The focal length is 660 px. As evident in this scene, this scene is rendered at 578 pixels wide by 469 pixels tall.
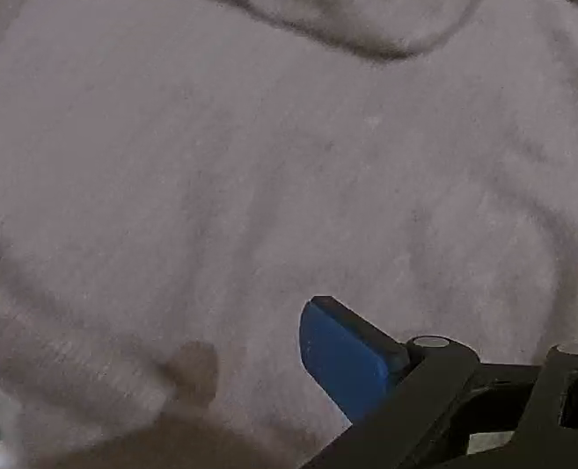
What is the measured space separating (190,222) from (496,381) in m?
0.14

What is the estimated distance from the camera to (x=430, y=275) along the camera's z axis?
0.23 metres

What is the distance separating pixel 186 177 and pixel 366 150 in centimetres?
7.5

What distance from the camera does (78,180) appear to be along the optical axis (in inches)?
8.64

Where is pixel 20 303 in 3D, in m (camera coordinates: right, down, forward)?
(-0.079, 0.022, 0.185)

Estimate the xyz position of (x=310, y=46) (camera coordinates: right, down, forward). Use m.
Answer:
(0.012, -0.086, 0.299)

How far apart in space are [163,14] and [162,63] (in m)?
0.04

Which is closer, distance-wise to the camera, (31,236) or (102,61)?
(31,236)

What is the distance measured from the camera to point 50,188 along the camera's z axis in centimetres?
21.4

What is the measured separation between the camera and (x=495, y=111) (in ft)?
0.95

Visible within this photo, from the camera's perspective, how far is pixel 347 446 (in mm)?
77

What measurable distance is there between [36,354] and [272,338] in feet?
0.23

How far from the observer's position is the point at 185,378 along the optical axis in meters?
0.19

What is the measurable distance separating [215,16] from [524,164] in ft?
0.52

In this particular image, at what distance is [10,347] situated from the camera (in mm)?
172

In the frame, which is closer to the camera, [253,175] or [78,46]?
[253,175]

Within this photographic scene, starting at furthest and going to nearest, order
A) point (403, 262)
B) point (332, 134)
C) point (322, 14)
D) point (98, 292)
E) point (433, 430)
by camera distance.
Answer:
point (322, 14)
point (332, 134)
point (403, 262)
point (98, 292)
point (433, 430)

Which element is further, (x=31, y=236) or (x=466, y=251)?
(x=466, y=251)

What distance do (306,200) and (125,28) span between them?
0.405 feet

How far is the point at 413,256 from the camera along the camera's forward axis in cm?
23.0

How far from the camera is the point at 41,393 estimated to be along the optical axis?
168mm

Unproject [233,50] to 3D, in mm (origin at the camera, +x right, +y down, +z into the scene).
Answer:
(-23, -82, 286)

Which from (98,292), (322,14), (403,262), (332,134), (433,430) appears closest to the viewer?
(433,430)
